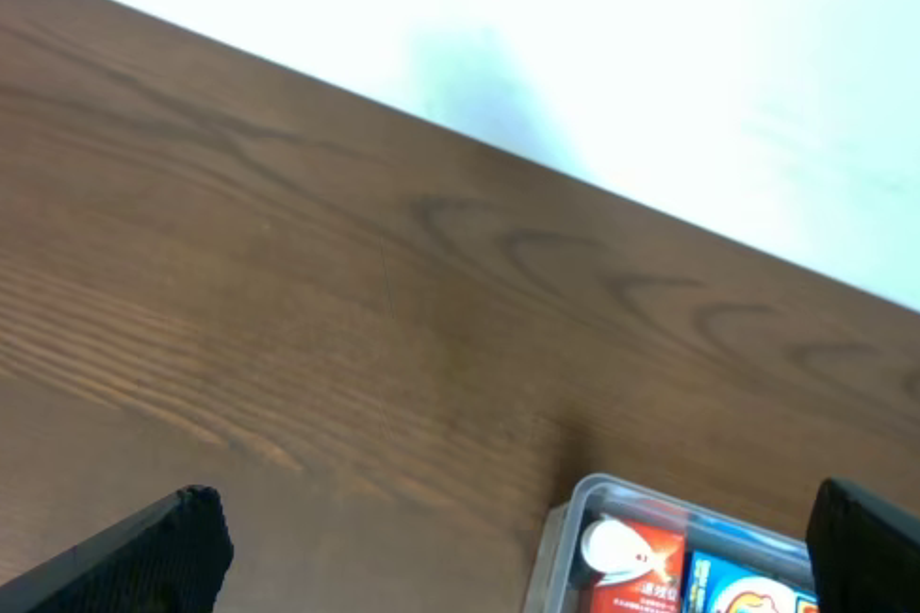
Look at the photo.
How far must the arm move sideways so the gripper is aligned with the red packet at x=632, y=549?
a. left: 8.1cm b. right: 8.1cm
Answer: b.
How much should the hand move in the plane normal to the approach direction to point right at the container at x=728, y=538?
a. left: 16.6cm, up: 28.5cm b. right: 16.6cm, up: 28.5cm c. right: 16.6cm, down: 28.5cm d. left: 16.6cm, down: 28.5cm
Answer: c.
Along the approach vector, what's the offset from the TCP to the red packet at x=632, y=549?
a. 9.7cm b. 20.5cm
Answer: b.
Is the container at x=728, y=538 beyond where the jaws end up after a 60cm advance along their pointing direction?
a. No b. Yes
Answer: a.
